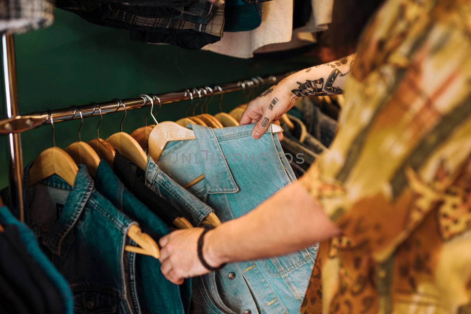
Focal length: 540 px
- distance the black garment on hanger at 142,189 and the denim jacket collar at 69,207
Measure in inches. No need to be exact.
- 6 in
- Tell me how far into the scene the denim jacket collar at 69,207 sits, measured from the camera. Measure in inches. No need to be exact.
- 38 in
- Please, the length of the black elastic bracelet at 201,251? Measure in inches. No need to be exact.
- 3 in
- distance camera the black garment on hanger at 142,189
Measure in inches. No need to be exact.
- 41 in
